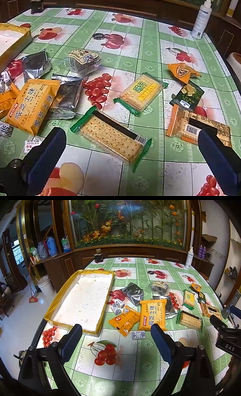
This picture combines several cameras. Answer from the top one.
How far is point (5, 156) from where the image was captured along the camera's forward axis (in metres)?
0.192

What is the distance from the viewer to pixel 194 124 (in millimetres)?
253

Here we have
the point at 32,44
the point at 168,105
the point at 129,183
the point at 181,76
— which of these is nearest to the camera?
the point at 129,183

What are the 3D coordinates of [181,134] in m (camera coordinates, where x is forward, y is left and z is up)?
(0.245, -0.097, -0.060)

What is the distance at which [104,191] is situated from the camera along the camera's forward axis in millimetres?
189

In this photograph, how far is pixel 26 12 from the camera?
54.9cm

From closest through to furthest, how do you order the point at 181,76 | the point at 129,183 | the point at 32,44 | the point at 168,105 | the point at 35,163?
1. the point at 35,163
2. the point at 129,183
3. the point at 168,105
4. the point at 181,76
5. the point at 32,44

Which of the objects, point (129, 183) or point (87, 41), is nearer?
point (129, 183)

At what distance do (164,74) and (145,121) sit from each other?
14.8 centimetres

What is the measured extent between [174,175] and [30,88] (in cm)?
26.6

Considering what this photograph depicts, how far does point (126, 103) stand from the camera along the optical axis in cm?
27.9

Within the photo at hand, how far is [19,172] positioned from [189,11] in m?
1.401

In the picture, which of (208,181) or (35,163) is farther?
(208,181)

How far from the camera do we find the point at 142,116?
0.282 m

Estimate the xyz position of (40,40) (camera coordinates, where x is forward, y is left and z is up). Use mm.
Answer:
(409, 232, 157)

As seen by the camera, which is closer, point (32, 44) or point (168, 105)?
point (168, 105)

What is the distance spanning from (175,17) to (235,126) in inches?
45.44

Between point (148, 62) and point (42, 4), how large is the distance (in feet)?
1.737

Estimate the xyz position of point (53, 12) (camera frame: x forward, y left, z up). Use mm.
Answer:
(565, 282, 343)

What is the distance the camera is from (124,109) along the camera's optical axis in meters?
0.288

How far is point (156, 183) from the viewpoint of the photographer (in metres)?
0.203

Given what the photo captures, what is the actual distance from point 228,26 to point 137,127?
1351 mm

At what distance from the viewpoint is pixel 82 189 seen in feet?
0.613
